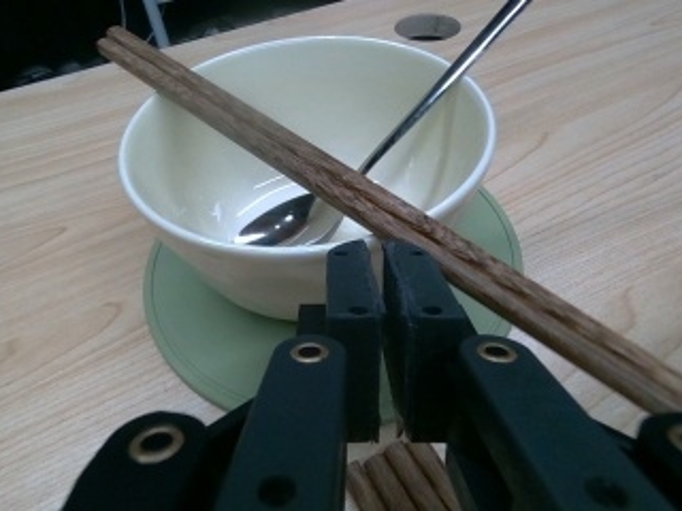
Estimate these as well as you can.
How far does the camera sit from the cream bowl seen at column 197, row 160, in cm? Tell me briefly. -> About 18.5 cm.
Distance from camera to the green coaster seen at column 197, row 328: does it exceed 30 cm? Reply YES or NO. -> NO
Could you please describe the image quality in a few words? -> Slightly soft and grainy, but clear enough.
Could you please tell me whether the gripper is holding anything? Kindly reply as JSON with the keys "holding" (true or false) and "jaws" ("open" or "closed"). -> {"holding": false, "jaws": "closed"}
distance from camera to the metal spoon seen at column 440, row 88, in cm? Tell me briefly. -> Estimated at 16.6 cm.
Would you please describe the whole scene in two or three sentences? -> A cream bowl with a metal spoon inside sits on a round green mat on a light wood-grain table. Brown wooden chopsticks rest across the bowl, and the ends of more wooden sticks show near the bottom of the view. A black gripper reaches in from the lower edge, in front of the bowl.
